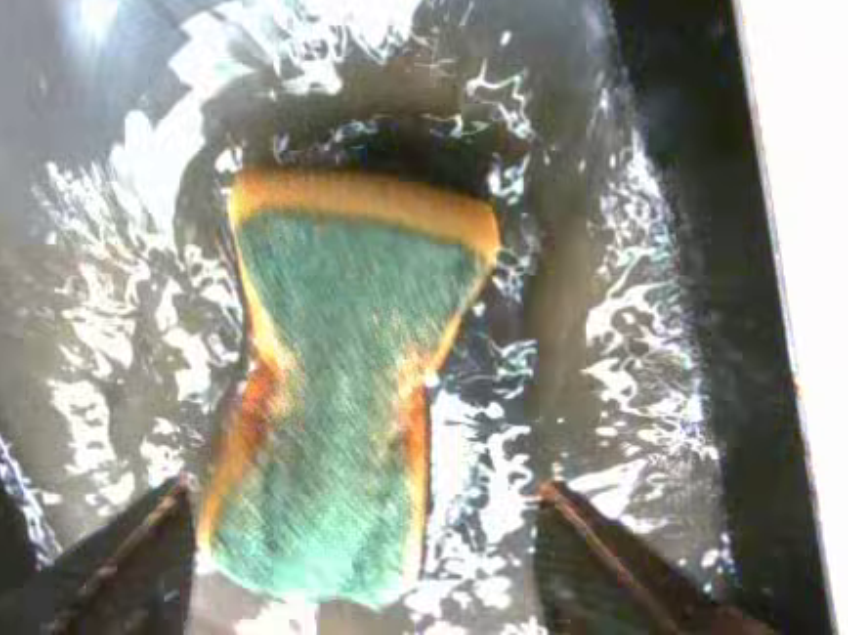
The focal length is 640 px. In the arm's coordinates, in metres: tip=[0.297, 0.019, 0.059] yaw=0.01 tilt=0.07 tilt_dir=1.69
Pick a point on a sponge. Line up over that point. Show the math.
Sponge: pixel (364, 247)
Where the gripper would land: (363, 395)
Error right in the image ≈ 0.000 m
Error up in the image ≈ 0.030 m
Image right, in the arm's axes = (cos(yaw), sin(yaw)) = (cos(0.01), sin(0.01)) = (1.000, 0.010)
Image up, in the arm's axes = (-sin(yaw), cos(yaw)) = (-0.010, 1.000)
Move = error right × image right + error up × image up = 0.000 × (1.000, 0.010) + 0.030 × (-0.010, 1.000) = (0.000, 0.030) m
New position = tip + move = (0.297, 0.019) + (0.000, 0.030) = (0.297, 0.049) m
Distance to move = √(0.000² + 0.030²) = 0.030 m
Lined up before the move (within 0.02 m)? 0.030 ≥ 0.02, so no
